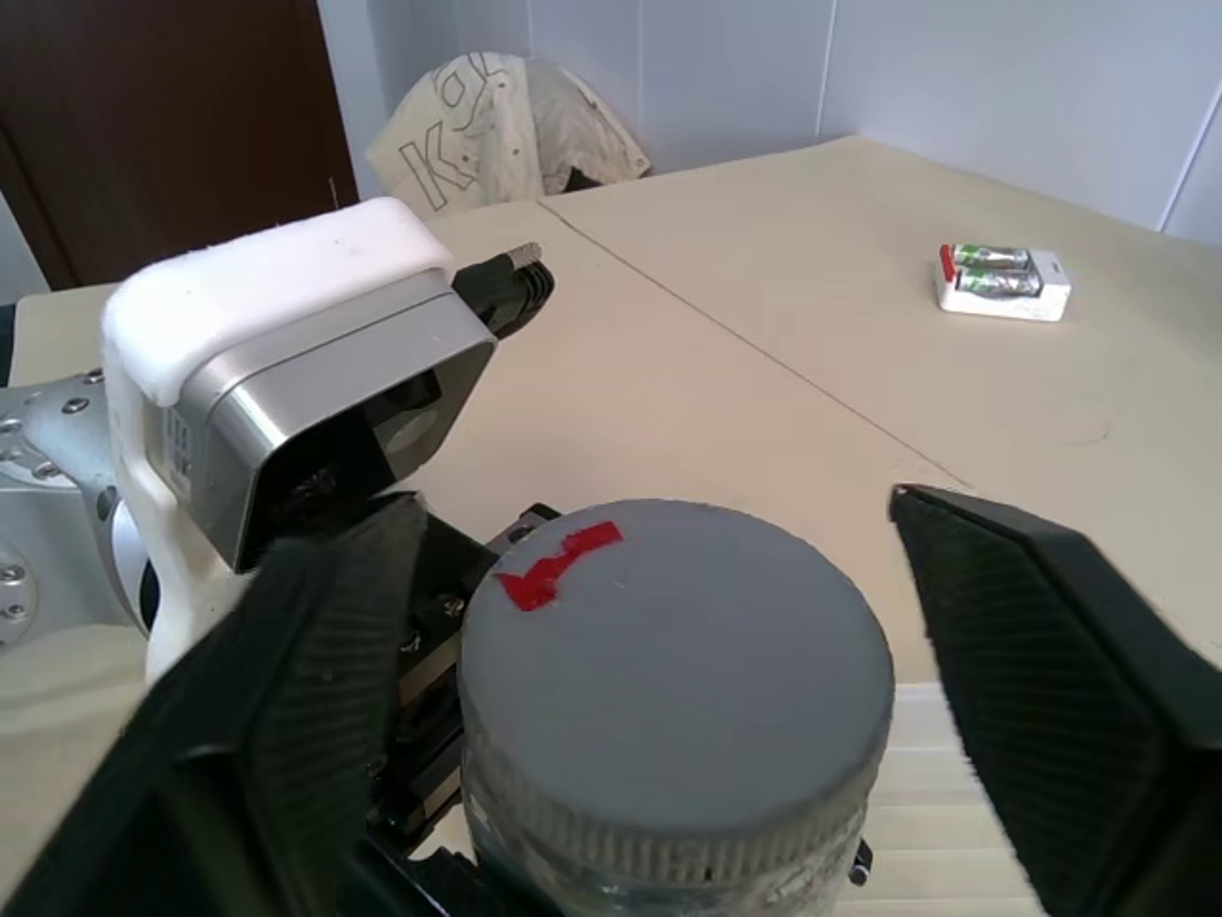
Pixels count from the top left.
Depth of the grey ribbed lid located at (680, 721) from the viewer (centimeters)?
about 7.3 centimeters
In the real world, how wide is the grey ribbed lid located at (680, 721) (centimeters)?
about 4.6 centimeters
